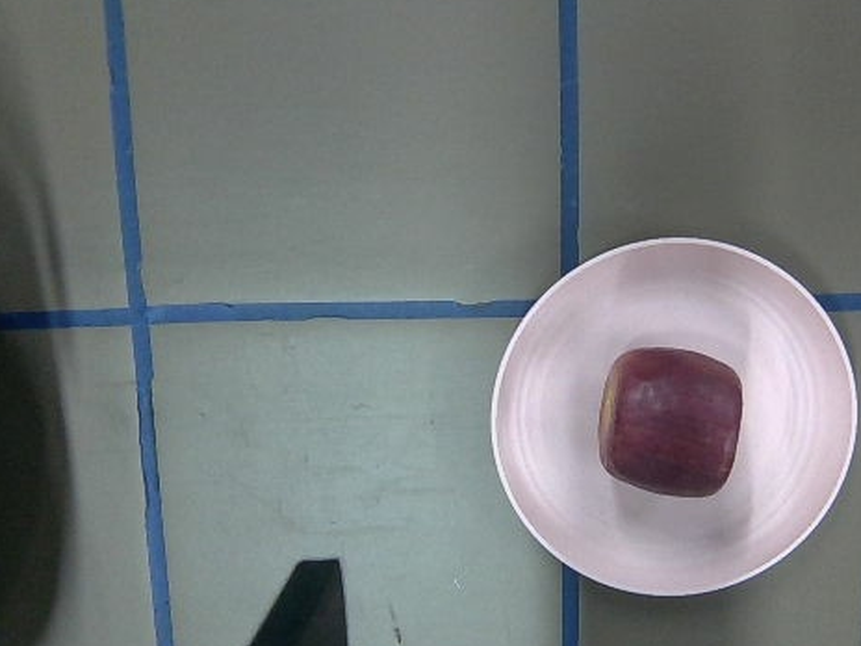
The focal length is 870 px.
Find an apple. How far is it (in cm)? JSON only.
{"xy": [672, 418], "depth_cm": 41.2}
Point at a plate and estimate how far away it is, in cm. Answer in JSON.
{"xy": [544, 431], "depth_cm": 48.8}
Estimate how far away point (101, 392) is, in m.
0.486
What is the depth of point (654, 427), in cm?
41.3
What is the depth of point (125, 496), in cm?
49.6
